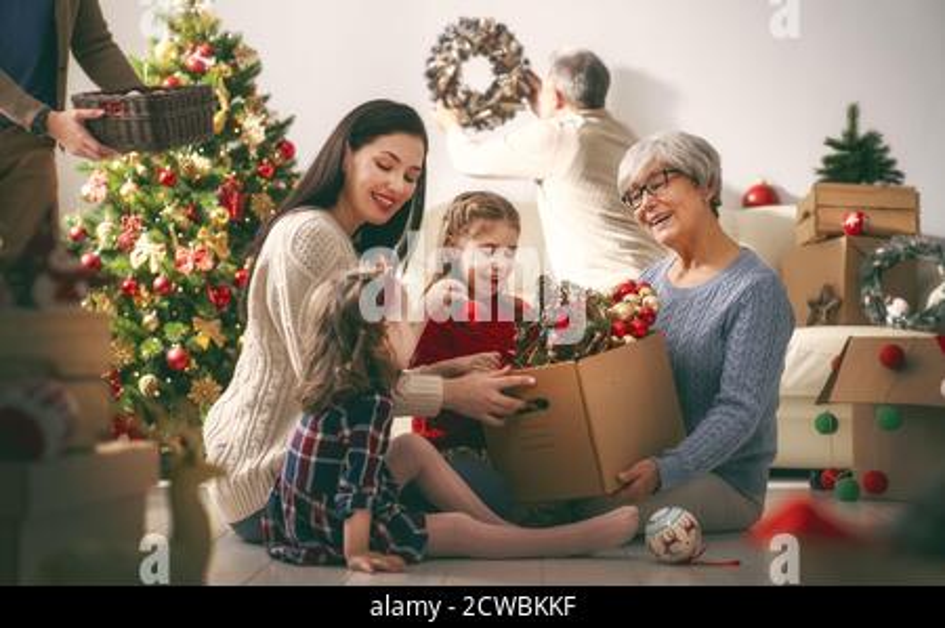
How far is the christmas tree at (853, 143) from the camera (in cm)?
439.1
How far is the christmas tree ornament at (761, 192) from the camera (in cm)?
454.7
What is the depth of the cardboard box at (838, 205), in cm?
409.0
